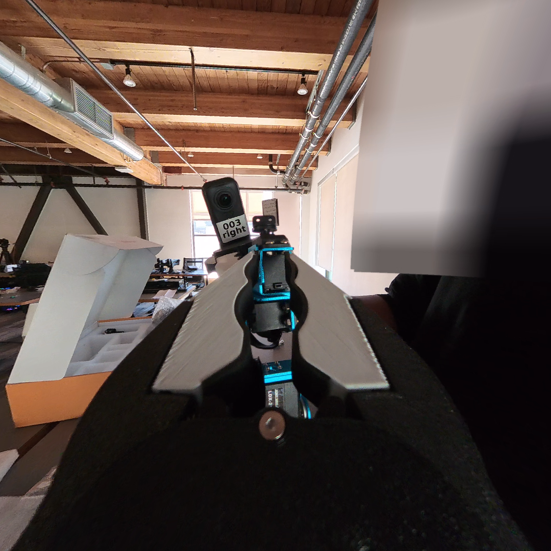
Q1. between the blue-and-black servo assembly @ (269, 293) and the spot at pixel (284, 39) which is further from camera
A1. the spot at pixel (284, 39)

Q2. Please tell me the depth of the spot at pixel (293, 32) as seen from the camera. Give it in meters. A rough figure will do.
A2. 2.13 m

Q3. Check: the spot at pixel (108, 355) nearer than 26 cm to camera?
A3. no

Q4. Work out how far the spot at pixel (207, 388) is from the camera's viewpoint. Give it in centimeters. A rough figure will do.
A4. 6 cm

